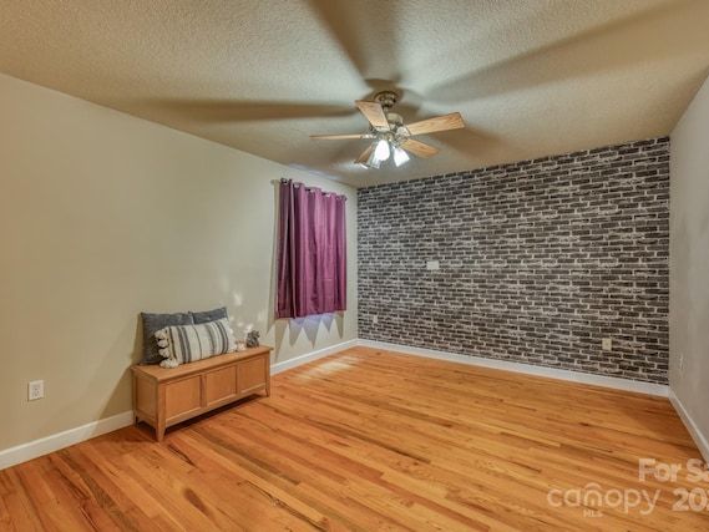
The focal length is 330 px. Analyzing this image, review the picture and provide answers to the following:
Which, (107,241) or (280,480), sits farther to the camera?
(107,241)

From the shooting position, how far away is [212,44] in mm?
1918

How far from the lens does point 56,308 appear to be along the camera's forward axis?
8.18ft

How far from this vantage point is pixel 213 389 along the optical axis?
2.89 m

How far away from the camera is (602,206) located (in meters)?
3.45

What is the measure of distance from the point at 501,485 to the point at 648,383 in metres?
2.44

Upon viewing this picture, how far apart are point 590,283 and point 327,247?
3.22 m

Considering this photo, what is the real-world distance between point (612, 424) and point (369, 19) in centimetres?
338

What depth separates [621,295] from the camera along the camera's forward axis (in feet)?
11.0

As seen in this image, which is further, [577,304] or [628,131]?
[577,304]

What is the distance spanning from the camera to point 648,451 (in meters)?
2.22

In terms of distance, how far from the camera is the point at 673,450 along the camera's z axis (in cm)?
223

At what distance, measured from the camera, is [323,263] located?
465cm

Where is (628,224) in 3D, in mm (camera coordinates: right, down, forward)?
(2830, -425, 3302)

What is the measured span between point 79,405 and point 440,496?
265 centimetres

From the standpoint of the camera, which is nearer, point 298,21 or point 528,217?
point 298,21

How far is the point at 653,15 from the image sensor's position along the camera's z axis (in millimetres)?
1577

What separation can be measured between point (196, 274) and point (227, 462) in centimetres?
176

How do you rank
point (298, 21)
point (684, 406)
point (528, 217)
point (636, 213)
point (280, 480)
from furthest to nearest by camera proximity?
point (528, 217) → point (636, 213) → point (684, 406) → point (280, 480) → point (298, 21)

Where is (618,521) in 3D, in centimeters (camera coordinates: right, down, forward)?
(135, 130, 163)

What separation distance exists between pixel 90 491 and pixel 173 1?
2.67 metres

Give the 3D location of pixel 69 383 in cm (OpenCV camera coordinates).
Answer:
(-209, 86, 254)

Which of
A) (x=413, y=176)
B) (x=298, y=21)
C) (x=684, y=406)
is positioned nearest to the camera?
(x=298, y=21)
